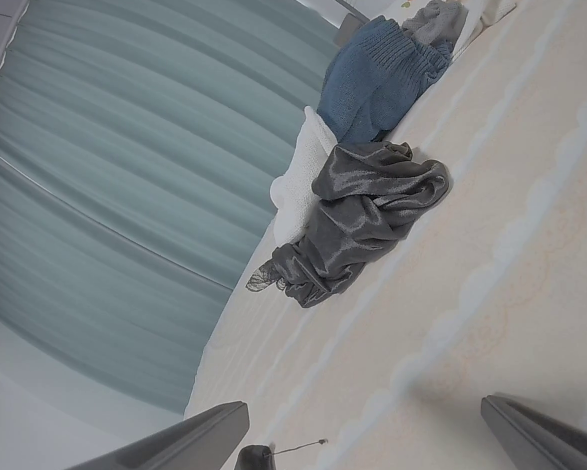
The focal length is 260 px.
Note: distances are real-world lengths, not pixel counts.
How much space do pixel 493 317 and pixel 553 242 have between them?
0.042 meters

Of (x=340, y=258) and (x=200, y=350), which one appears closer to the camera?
(x=340, y=258)

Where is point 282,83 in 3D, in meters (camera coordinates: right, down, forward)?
(-0.093, -0.843, 1.401)

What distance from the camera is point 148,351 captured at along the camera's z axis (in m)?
1.929

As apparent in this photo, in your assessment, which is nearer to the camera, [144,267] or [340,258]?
[340,258]

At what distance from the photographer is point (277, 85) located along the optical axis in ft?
4.602

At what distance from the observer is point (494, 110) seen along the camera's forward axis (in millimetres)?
150

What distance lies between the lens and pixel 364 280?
7.90 inches

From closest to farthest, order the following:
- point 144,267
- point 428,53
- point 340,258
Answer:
point 340,258 < point 428,53 < point 144,267

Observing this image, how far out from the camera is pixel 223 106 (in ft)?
4.694

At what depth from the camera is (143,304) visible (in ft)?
5.904

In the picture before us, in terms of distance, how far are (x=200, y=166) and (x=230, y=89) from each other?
459 mm

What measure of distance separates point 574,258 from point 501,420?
0.067 metres

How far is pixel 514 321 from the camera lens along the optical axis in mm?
74

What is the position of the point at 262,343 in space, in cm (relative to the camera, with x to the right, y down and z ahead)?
(-5.3, 16.6, 38.7)

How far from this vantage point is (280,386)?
24.6 centimetres

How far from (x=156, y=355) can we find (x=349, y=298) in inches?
90.10

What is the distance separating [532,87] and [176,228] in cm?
177.0

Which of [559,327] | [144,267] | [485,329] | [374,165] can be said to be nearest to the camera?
[559,327]

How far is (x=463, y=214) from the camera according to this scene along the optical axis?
0.134 metres

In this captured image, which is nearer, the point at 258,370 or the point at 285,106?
the point at 258,370

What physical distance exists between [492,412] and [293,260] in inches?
8.70

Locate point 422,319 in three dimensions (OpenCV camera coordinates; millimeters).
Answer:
(68, 45, 122)
